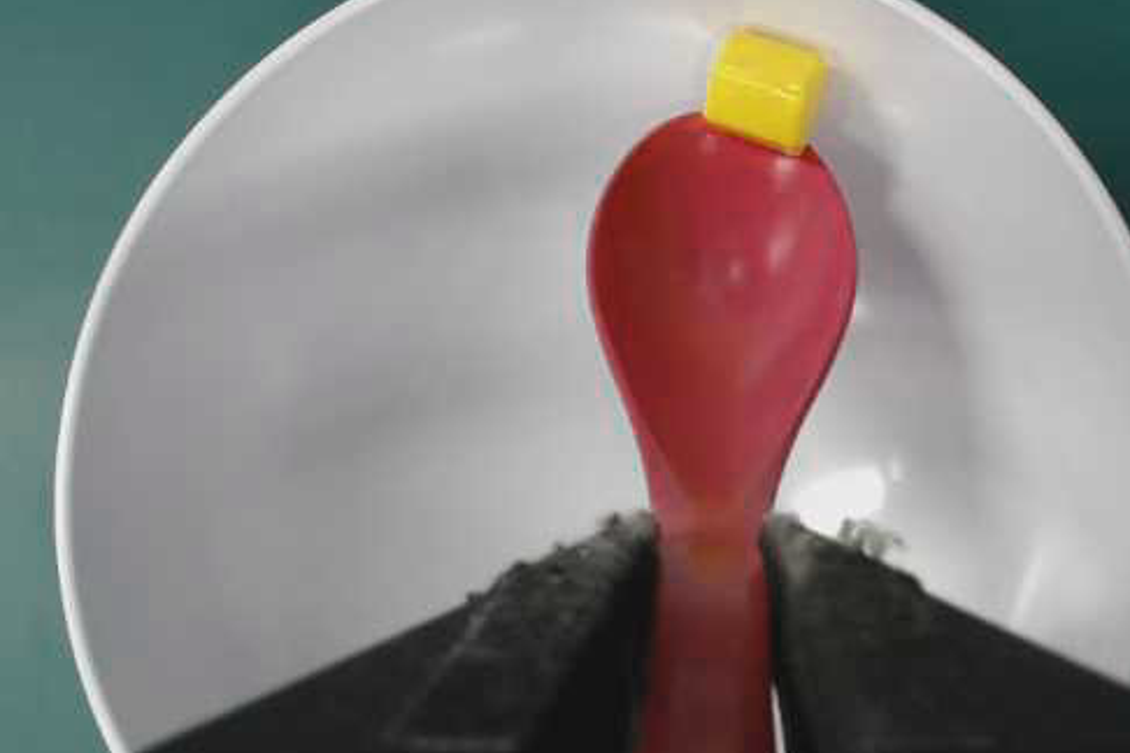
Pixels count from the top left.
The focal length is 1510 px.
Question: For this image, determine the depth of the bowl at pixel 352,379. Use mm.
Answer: 241 millimetres

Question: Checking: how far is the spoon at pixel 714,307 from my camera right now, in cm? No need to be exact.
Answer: 19 centimetres

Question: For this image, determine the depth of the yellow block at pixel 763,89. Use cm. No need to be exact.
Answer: 20 centimetres

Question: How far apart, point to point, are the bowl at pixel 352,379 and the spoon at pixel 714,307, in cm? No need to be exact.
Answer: 8 centimetres

